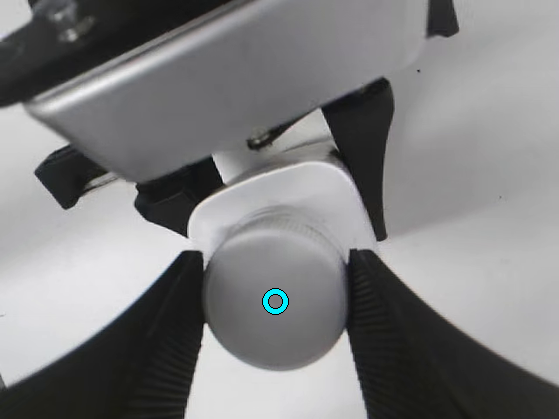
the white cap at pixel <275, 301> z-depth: 100 millimeters
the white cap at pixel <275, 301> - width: 34 millimeters
